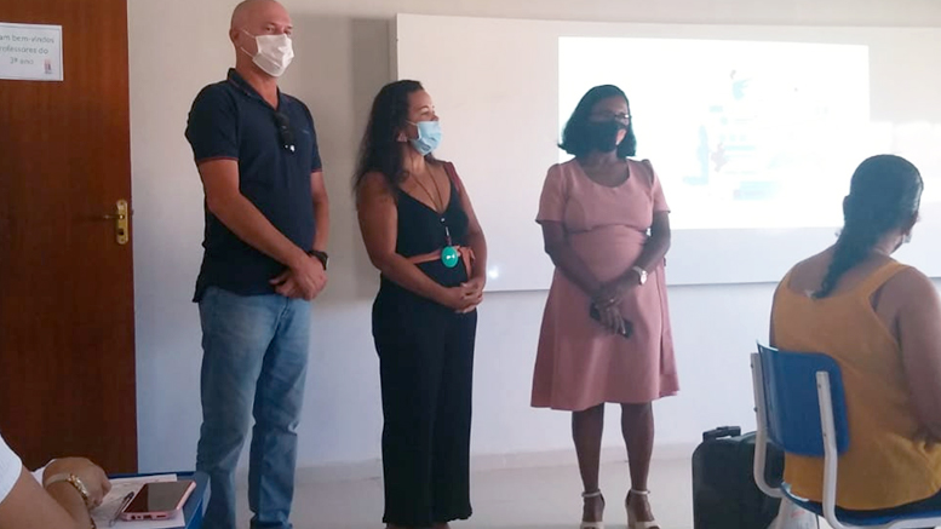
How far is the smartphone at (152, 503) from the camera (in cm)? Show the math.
Opposite edges: (120, 517), (195, 482)
Real size across the line of sight: about 12.2 cm
Size in the image = sqrt((195 - 120)^2 + (517 - 482)^2) = 83 px
Focal length: about 980 px
Depth = focal length * real size / size in the image = 980 * 12.2 / 83 = 144.0 cm
